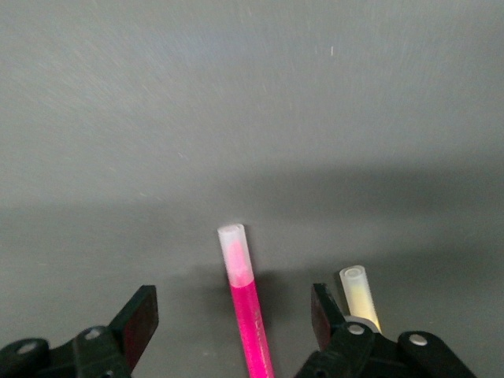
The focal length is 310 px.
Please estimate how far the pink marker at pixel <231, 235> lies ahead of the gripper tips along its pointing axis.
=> 0.024 m along the approach axis.
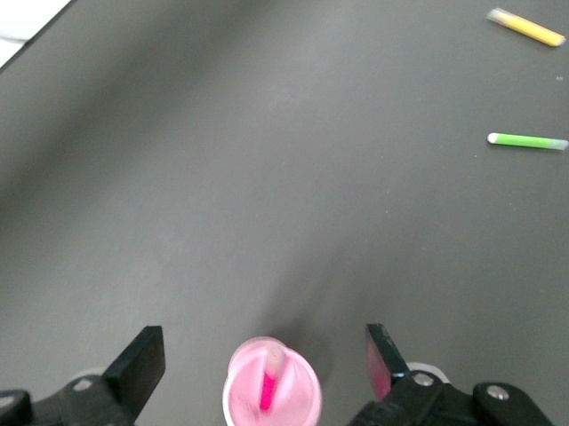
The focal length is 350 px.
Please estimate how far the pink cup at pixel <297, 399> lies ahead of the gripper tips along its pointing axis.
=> 0.177 m along the approach axis.
